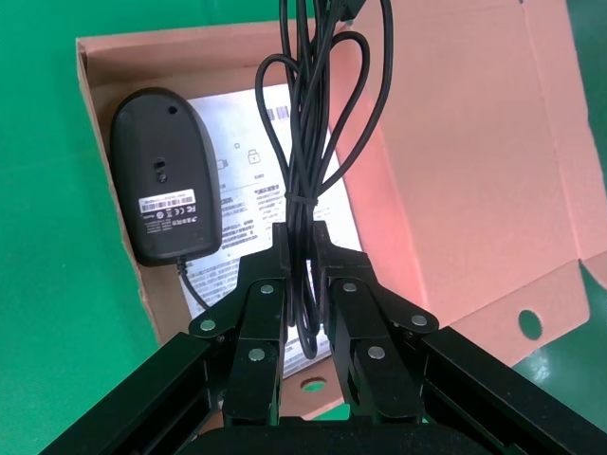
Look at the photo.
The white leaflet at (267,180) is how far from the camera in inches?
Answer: Close to 12.3in.
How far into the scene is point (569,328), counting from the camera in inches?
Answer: The depth is 14.3in.
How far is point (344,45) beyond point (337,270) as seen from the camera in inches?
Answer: Approximately 6.8in.
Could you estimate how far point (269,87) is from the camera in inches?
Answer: About 12.3in from the camera.
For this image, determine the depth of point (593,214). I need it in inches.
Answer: About 15.6in from the camera.
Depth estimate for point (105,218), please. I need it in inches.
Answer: The camera is 10.2in from point (105,218).
